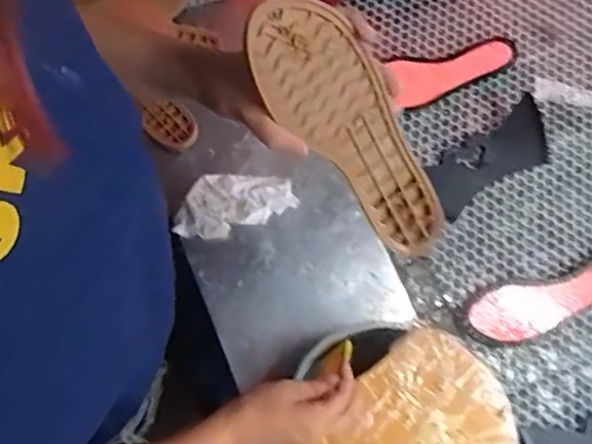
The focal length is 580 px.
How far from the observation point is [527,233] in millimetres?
782

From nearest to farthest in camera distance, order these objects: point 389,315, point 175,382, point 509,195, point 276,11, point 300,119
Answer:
point 276,11 → point 300,119 → point 389,315 → point 509,195 → point 175,382

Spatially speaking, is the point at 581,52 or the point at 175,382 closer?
the point at 581,52

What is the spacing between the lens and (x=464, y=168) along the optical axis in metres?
0.795

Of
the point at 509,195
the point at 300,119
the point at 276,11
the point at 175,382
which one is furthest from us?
the point at 175,382

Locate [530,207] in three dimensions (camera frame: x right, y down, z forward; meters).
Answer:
(0.311, -0.020, 0.791)

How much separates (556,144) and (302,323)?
428mm

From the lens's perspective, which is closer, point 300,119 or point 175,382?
point 300,119

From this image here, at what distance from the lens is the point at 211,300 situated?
71.0cm

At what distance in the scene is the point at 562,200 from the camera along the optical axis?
31.26 inches

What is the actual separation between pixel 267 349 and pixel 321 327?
0.229 feet

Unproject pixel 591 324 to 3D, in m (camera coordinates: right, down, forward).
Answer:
(0.375, 0.130, 0.763)

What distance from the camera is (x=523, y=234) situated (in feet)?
2.565

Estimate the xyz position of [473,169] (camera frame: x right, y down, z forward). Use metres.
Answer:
(0.237, -0.071, 0.796)

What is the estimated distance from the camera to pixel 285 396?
544 mm

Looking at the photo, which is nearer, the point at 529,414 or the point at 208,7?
the point at 529,414

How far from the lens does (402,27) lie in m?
0.838

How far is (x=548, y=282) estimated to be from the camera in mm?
760

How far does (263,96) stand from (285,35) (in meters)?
0.043

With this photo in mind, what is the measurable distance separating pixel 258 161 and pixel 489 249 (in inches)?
12.62

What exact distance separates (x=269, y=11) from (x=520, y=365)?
56.4cm

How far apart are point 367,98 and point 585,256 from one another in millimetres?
473

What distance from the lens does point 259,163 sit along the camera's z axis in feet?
2.469
